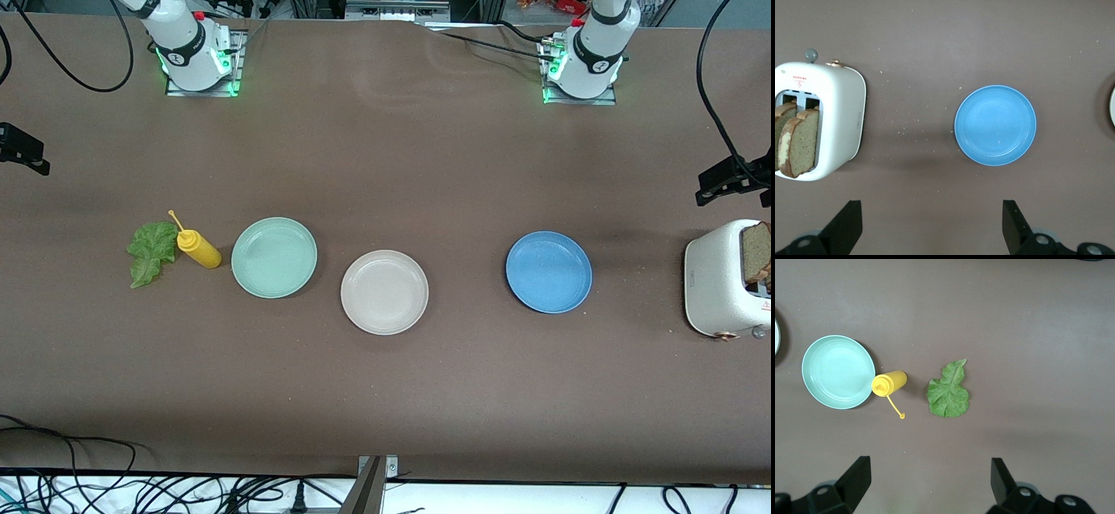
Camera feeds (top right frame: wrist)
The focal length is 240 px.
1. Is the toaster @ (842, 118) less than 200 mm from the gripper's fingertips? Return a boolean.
false
